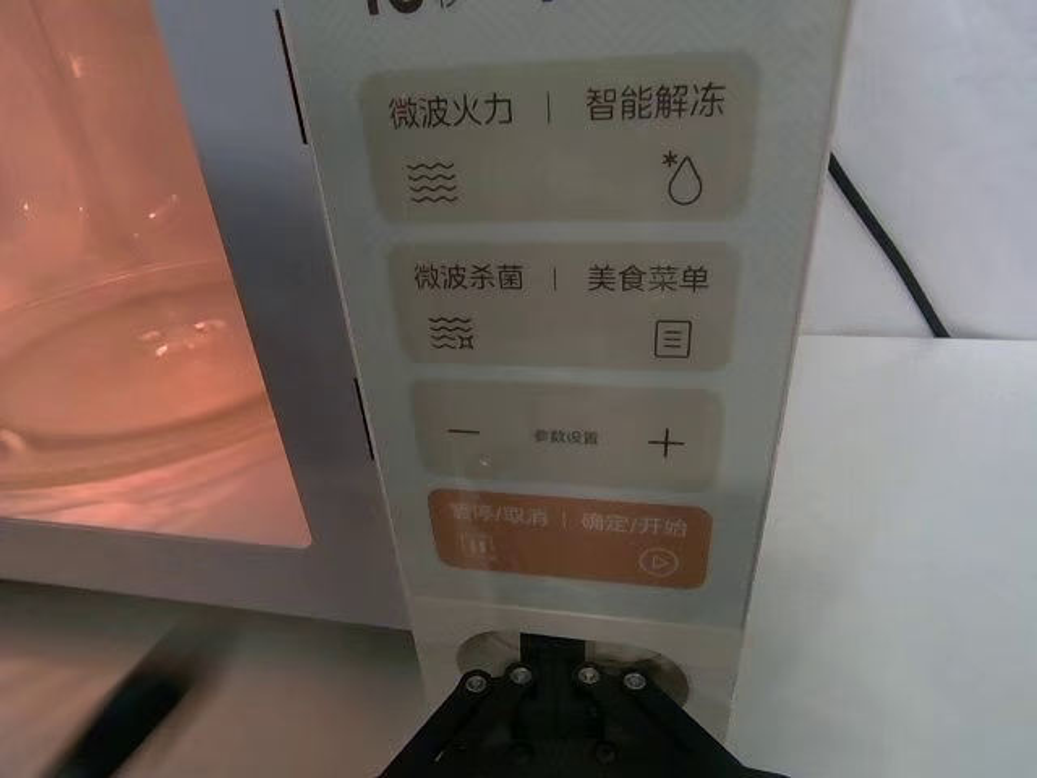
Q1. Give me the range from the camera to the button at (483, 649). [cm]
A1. Approximately 14.9 centimeters.

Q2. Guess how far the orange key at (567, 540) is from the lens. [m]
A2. Somewhere near 0.132 meters.

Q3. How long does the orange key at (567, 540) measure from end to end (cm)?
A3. 5.8 centimeters.

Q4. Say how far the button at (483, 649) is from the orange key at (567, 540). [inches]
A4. Approximately 1.5 inches.

